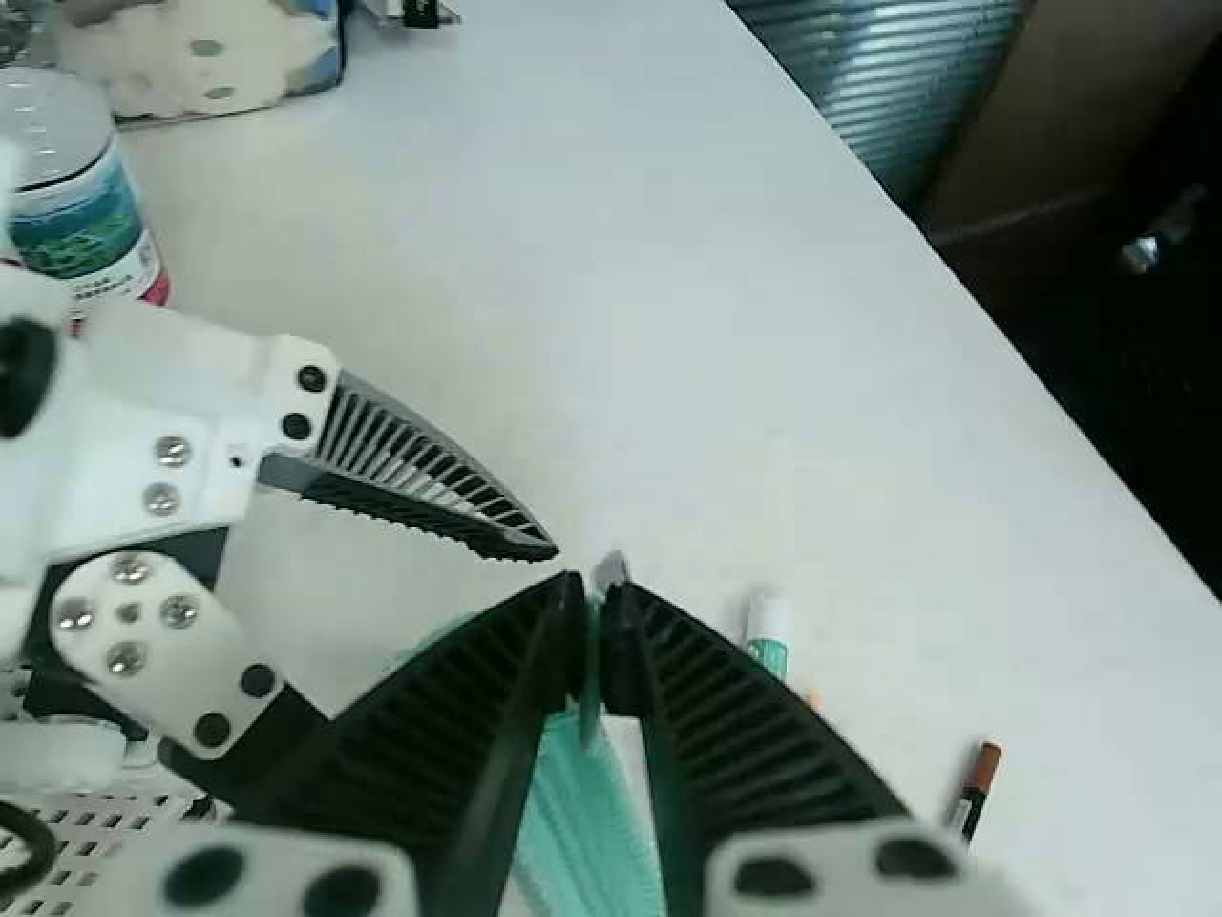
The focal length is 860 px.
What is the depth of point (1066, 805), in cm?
41.6
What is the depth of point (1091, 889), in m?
0.399
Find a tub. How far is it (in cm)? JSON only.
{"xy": [199, 48], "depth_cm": 44.7}
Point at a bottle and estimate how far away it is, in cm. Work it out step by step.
Location: (67, 191)
Edge pixels: (84, 81), (84, 300)
Span in pixels = 300 - 81 = 219 px
Real span: about 8.3 cm
Distance from the camera = focal length * real span / span in pixels = 860 * 8.3 / 219 = 32.6 cm
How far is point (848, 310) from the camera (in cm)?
54.4
